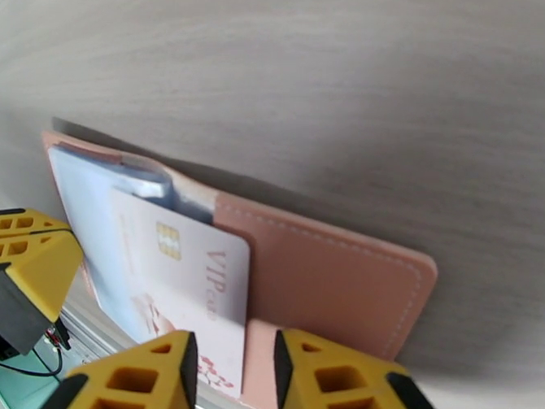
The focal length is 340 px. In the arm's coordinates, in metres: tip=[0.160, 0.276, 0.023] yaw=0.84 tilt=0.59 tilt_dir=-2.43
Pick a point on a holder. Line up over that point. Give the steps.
Holder: pixel (325, 281)
Spot straight below the gripper: (267, 326)
Offset right in the picture ≈ 0.015 m
Offset up in the picture ≈ 0.023 m
Picture right, in the arm's axes = (cos(yaw), sin(yaw)) = (cos(0.84), sin(0.84)) = (0.667, 0.745)
Picture up, in the arm's axes = (-sin(yaw), cos(yaw)) = (-0.745, 0.667)
Move = offset right × picture right + offset up × picture up = 0.015 × (0.667, 0.745) + 0.023 × (-0.745, 0.667) = (-0.007, 0.027) m
New position = tip + move = (0.160, 0.276) + (-0.007, 0.027) = (0.153, 0.303) m
Distance to move = √((-0.007)² + 0.027²) = 0.028 m
Lined up before the move (within 0.02 m)? 0.028 ≥ 0.02, so no
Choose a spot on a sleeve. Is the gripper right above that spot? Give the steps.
Sleeve: pixel (85, 229)
Spot straight below the gripper: (267, 326)
Offset right in the picture ≈ -0.088 m
Offset up in the picture ≈ 0.006 m
Picture right, in the arm's axes = (cos(yaw), sin(yaw)) = (cos(0.84), sin(0.84)) = (0.667, 0.745)
Picture up, in the arm's axes = (-sin(yaw), cos(yaw)) = (-0.745, 0.667)
Move = offset right × picture right + offset up × picture up = -0.088 × (0.667, 0.745) + 0.006 × (-0.745, 0.667) = (-0.063, -0.062) m
New position = tip + move = (0.160, 0.276) + (-0.063, -0.062) = (0.097, 0.214) m
Distance to move = √((-0.063)² + (-0.062)²) = 0.088 m
Lined up (within 0.02 m)? 0.088 ≥ 0.02, so no
